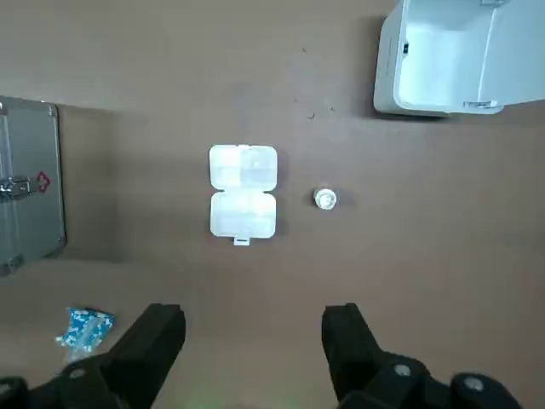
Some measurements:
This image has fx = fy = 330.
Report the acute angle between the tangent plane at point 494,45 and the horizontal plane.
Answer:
88 degrees
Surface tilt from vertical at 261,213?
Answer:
82 degrees
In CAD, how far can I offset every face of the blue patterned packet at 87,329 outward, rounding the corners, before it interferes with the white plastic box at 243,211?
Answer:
10.2 in
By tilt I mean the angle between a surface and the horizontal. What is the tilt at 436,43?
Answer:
1 degree
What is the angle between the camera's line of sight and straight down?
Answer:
11 degrees
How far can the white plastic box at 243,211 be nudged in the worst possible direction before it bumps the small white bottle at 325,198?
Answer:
2.4 in
